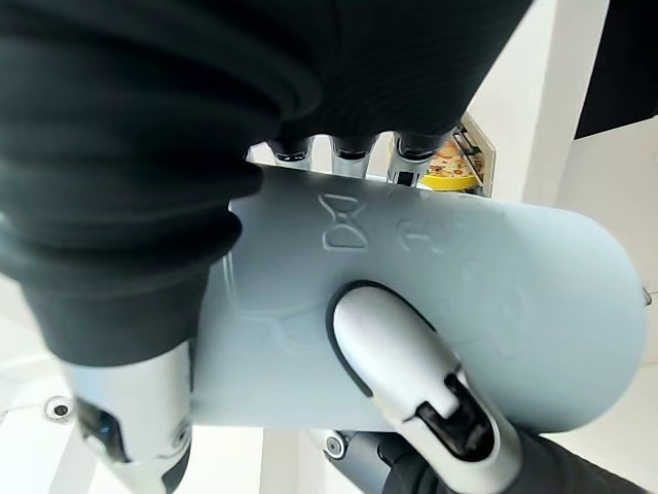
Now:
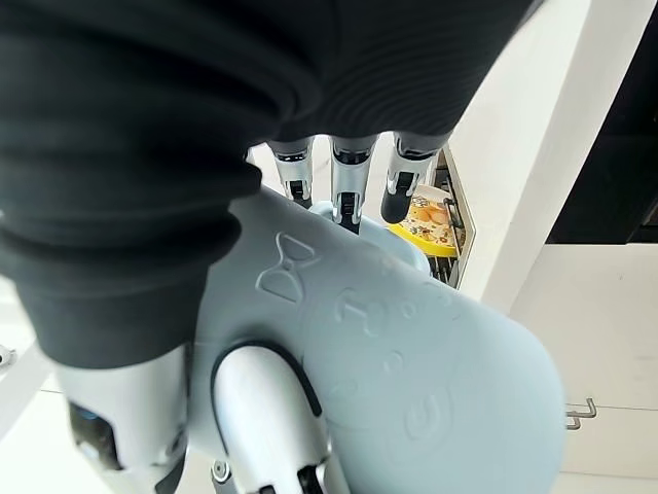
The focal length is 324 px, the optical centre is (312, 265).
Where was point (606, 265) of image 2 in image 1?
[637, 145]
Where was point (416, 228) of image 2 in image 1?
[429, 168]
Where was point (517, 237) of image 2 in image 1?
[545, 142]
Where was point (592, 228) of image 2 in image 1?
[617, 111]
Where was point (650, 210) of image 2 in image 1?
out of view
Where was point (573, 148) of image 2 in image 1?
[584, 30]
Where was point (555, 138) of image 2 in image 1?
[564, 25]
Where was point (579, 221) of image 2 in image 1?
[602, 108]
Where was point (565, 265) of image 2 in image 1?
[597, 157]
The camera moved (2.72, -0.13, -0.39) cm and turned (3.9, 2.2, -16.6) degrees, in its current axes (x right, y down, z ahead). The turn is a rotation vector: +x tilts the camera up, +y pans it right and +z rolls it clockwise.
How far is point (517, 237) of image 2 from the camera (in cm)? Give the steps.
Same point in image 1: (545, 142)
Lens distortion: small
Without the rotation = (545, 142) rotated by (-3.9, -2.2, 16.6) degrees = (544, 235)
Disparity in x = 544 - 517 = 27 px
Pixels from centre = 544 - 312 = 232 px
Depth = (focal length * move right - pixels from centre * move ahead) / disparity = (324 * 2.72 - 232 * (-0.39)) / 27 = (881.28 - (-90.48)) / 27 = 971.76 / 27 = 36.0 cm
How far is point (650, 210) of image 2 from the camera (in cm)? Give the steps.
Same point in image 1: out of view, so can't triangulate
Depth by eye ~ 34.2 cm
